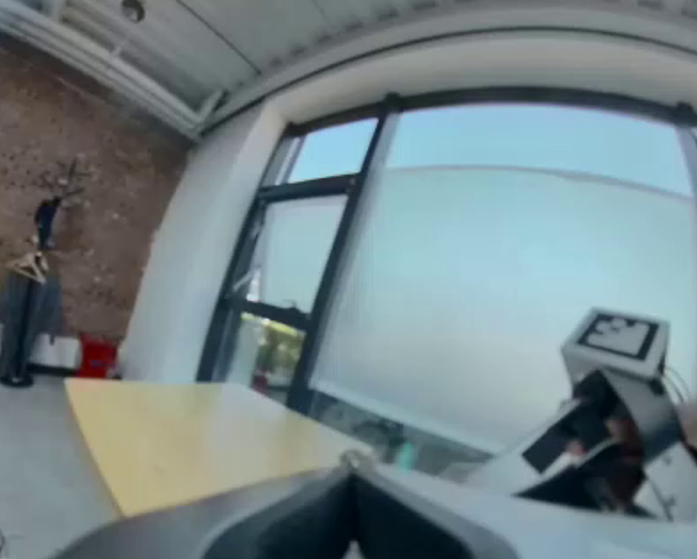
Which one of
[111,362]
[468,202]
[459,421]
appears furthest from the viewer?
[111,362]

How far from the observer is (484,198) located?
1251 mm

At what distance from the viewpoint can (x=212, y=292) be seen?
6.157 feet

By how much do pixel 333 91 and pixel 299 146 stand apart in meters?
0.59

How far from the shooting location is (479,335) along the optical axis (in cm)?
104.9

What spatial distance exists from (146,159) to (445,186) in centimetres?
279.2

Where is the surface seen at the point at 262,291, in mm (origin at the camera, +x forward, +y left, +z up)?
(1885, 619, -72)

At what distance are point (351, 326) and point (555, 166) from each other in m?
1.32

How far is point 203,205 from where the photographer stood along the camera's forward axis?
6.533 ft

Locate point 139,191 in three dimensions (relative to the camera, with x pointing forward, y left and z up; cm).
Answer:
(231.1, 206.0, 96.5)

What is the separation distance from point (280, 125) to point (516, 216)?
2006mm

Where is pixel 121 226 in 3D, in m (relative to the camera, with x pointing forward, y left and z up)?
(2.206, 2.190, 0.605)

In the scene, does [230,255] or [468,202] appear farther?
[230,255]

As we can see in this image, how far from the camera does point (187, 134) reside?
259.1 centimetres

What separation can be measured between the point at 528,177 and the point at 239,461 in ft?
5.22

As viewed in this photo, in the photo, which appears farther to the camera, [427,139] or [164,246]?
[164,246]

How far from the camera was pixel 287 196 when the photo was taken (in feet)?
6.38

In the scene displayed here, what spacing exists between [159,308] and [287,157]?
163.5 cm

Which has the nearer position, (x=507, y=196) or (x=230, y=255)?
(x=507, y=196)

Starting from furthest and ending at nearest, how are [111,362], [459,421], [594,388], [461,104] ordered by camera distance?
1. [111,362]
2. [461,104]
3. [459,421]
4. [594,388]

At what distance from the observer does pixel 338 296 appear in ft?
4.68

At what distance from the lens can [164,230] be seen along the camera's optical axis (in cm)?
240.8

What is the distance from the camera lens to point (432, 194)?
4.613 feet
